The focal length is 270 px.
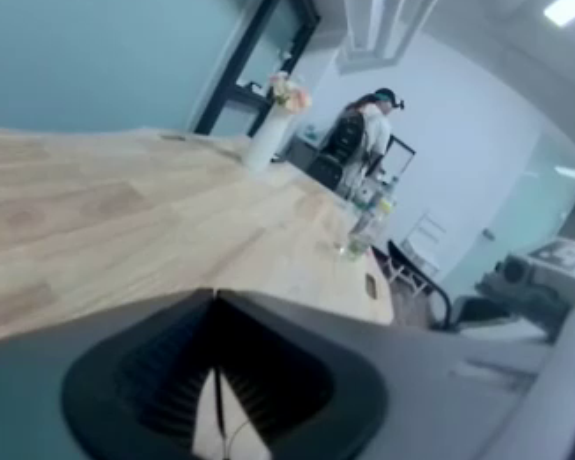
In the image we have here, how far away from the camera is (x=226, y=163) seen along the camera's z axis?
2.550 ft

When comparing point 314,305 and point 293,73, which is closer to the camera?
point 314,305

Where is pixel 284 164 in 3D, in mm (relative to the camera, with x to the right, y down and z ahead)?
(-6, -301, 1233)

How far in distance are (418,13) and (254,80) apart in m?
1.275

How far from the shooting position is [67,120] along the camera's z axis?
64.7 centimetres

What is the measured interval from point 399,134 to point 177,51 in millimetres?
2814

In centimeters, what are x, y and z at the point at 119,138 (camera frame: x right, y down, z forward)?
(-37.7, -20.0, 49.5)

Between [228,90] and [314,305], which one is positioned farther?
[228,90]

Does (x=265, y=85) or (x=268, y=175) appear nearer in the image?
(x=268, y=175)

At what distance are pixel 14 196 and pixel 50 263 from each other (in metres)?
0.116

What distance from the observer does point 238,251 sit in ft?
1.496

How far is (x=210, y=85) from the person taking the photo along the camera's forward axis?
50.24 inches

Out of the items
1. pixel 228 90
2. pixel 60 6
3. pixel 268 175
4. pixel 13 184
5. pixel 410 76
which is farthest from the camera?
pixel 410 76

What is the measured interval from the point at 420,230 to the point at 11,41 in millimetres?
3826

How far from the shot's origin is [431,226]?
3.309 meters

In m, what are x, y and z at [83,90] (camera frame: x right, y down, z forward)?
(-0.665, -0.448, 0.627)

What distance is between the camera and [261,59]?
5.312 ft

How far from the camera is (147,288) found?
279 mm

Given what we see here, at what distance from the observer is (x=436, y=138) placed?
2.993 metres

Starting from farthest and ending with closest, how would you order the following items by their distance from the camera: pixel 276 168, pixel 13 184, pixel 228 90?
1. pixel 228 90
2. pixel 276 168
3. pixel 13 184

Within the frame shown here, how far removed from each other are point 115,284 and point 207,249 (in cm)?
16.7

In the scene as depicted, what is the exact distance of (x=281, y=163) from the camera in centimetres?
121.2

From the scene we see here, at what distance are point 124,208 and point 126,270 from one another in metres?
0.120
